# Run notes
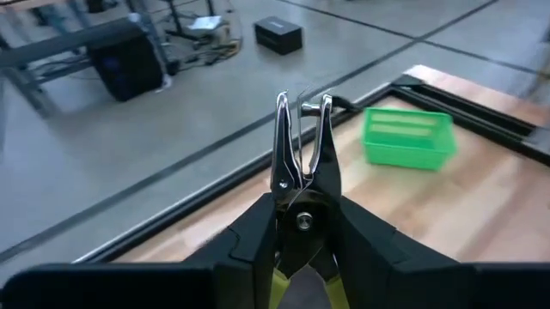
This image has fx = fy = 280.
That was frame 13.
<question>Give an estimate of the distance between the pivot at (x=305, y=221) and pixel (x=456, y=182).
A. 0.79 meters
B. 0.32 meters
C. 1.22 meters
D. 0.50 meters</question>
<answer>D</answer>
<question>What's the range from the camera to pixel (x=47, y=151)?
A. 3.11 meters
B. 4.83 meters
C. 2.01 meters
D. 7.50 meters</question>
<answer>C</answer>
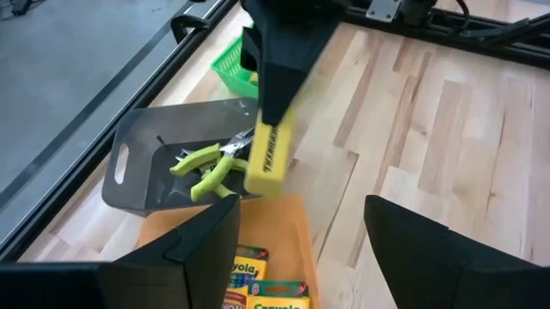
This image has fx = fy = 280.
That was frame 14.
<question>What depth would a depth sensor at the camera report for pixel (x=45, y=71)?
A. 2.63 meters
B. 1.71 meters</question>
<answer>B</answer>
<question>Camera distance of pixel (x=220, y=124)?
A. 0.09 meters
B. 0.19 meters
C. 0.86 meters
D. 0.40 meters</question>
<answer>D</answer>
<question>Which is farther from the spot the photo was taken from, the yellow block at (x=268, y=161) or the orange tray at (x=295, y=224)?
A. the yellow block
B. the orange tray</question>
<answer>B</answer>
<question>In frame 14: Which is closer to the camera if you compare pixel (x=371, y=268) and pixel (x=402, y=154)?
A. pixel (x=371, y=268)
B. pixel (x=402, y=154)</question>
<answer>A</answer>
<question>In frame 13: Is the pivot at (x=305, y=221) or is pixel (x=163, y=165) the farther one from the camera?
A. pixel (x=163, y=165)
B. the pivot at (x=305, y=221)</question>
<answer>A</answer>
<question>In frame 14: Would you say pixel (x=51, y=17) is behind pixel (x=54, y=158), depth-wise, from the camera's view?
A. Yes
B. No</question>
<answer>A</answer>
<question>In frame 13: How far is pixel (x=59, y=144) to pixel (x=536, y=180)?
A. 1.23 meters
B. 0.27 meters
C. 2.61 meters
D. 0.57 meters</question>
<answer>C</answer>
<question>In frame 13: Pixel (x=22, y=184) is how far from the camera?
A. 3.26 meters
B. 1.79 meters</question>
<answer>B</answer>
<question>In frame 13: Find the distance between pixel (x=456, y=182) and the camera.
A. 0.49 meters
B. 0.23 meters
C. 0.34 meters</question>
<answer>A</answer>
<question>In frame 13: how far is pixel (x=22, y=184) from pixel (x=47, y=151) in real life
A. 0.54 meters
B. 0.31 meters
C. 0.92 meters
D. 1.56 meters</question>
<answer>B</answer>
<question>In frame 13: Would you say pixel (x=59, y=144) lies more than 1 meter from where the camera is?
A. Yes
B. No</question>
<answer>A</answer>
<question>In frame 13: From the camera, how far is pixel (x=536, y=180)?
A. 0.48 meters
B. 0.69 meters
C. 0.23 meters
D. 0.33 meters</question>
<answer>A</answer>
